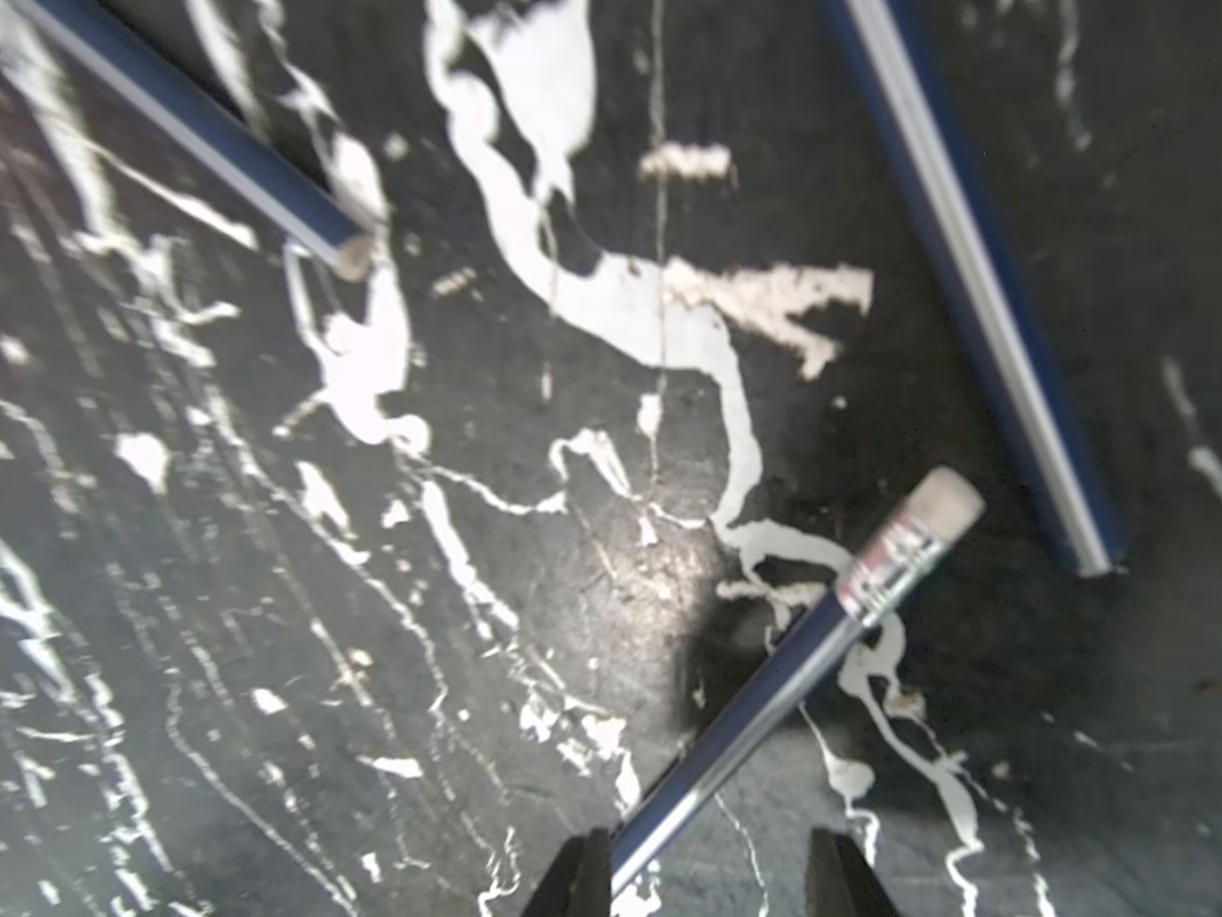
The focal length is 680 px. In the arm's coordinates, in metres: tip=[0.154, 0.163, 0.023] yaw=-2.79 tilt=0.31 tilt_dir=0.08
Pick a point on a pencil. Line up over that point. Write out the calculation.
Pencil: pixel (805, 645)
Where the gripper would land: (745, 781)
Offset right in the picture ~ 0.008 m
Offset up in the picture ~ 0.029 m
Picture right, in the arm's axes = (cos(yaw), sin(yaw)) = (cos(-2.79), sin(-2.79)) = (-0.939, -0.344)
Picture up, in the arm's axes = (-sin(yaw), cos(yaw)) = (0.344, -0.939)
Move = offset right * picture right + offset up * picture up = 0.008 * (-0.939, -0.344) + 0.029 * (0.344, -0.939) = (0.002, -0.030) m
Goal = tip + move = (0.154, 0.163) + (0.002, -0.030) = (0.156, 0.133) m
Distance to move = sqrt(0.002**2 + (-0.030)**2) = 0.030 m
Lined up already (within 0.02 m)? 0.030 >= 0.02, so no
